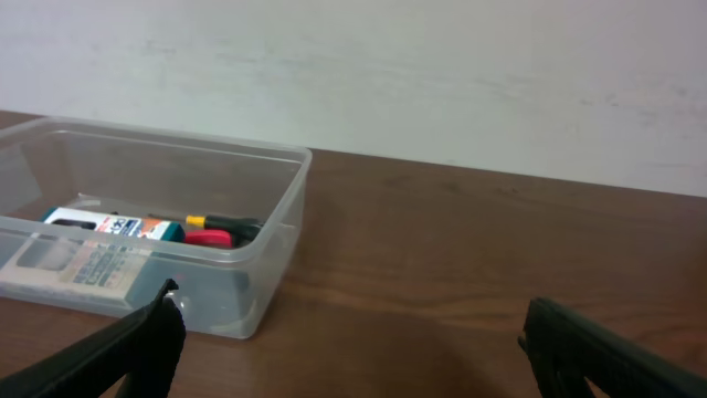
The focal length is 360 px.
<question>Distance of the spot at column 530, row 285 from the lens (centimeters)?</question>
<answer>36.7 cm, roughly.</answer>
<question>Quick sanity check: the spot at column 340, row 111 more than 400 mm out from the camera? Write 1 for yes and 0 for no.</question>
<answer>1</answer>
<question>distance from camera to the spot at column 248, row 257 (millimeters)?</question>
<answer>It's about 232 mm away.</answer>
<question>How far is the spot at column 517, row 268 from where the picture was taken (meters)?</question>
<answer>It's about 0.390 m away.</answer>
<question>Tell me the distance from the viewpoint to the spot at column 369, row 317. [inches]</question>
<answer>Close to 12.5 in.</answer>
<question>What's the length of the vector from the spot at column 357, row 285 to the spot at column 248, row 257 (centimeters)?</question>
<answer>The distance is about 14.6 cm.</answer>
